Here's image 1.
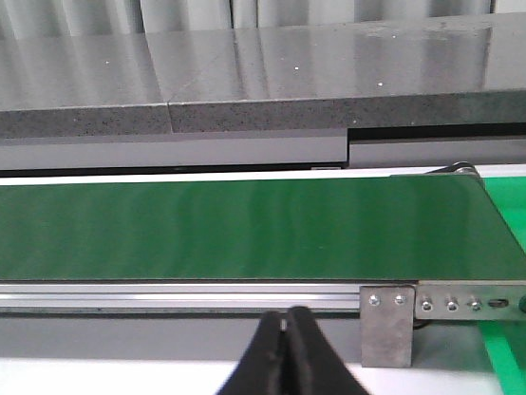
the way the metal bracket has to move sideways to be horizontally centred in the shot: left.
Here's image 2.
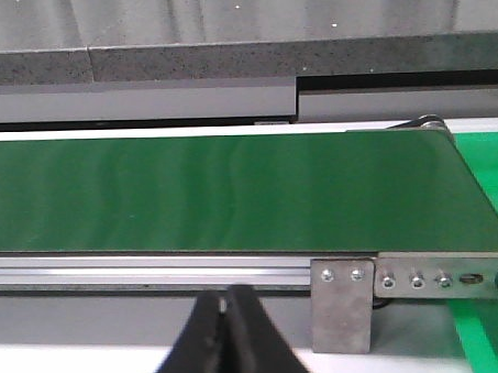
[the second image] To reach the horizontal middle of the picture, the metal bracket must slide left.
